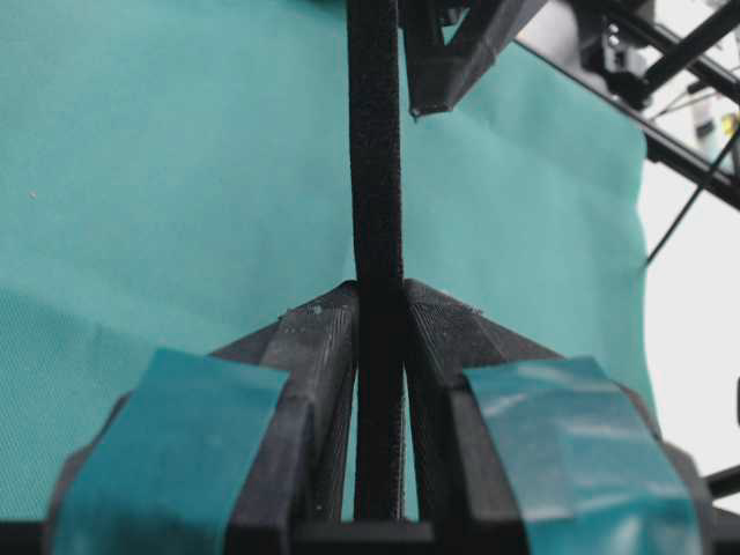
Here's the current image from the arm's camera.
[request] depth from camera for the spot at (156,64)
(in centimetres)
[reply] 46cm
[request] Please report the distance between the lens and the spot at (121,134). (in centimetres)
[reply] 42cm
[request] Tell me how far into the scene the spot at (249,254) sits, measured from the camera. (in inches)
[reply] 17in
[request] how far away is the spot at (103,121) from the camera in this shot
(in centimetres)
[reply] 41cm
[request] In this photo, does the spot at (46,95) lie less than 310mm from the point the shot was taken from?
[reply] no
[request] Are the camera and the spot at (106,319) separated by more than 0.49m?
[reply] no
